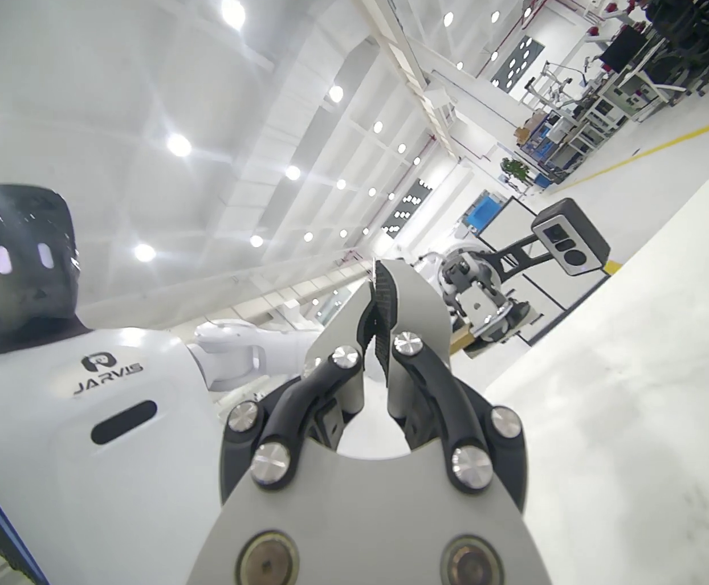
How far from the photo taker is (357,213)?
6.150m

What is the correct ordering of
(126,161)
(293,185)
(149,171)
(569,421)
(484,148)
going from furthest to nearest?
(484,148)
(293,185)
(149,171)
(126,161)
(569,421)

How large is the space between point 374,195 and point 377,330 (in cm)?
638.8

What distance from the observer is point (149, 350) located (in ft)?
1.295

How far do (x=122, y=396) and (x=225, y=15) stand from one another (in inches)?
118.62

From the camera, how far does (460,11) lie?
4153 mm

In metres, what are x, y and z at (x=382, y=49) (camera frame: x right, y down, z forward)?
(0.407, -3.472, 3.570)

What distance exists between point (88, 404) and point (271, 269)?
5177mm

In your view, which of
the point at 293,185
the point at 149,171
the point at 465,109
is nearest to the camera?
the point at 149,171

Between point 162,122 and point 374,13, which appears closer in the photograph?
point 162,122

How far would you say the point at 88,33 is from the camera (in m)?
1.456

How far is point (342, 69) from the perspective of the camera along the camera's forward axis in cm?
341.5

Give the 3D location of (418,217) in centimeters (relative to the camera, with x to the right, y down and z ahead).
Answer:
(140.7, -163.4, 577.0)

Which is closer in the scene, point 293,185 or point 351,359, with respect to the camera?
point 351,359

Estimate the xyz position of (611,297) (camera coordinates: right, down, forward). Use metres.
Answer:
(0.445, 0.009, 0.442)

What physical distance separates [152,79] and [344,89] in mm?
2561

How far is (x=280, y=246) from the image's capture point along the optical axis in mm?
5040

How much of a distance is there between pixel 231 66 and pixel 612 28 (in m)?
4.943

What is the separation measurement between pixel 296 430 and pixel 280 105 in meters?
3.756

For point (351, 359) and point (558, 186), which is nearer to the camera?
point (351, 359)

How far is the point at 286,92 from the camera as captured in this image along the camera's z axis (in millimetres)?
2927

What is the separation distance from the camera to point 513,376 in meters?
0.556

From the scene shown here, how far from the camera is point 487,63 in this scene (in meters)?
5.487
